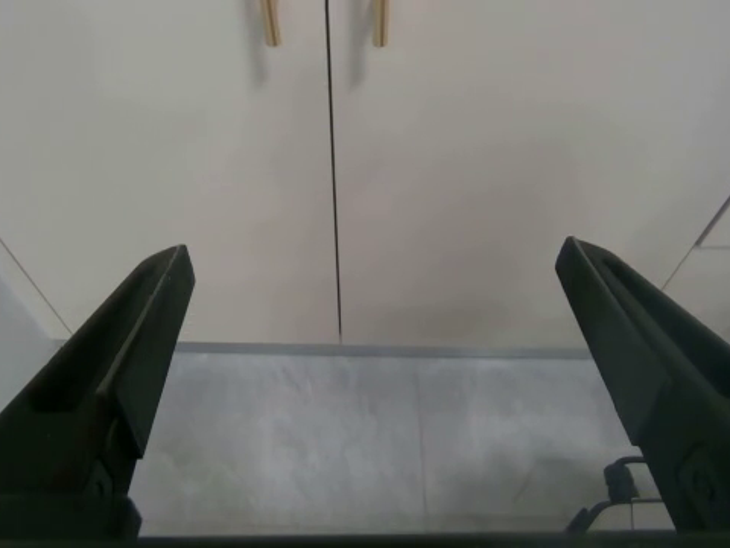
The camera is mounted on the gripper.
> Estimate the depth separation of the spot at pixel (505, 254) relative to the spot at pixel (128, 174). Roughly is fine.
108 mm.
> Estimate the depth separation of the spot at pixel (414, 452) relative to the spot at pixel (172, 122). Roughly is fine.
282 mm.
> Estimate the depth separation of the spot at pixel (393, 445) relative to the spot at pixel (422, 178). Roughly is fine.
228 mm.
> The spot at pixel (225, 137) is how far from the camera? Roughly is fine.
438 mm.
